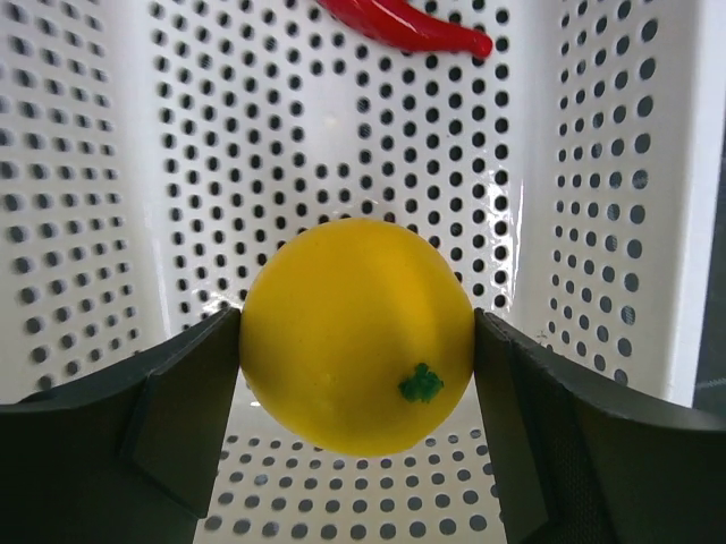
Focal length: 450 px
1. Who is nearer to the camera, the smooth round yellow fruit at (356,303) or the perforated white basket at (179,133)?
the smooth round yellow fruit
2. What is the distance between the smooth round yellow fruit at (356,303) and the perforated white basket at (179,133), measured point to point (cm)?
14.9 centimeters
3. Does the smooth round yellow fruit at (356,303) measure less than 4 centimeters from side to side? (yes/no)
no
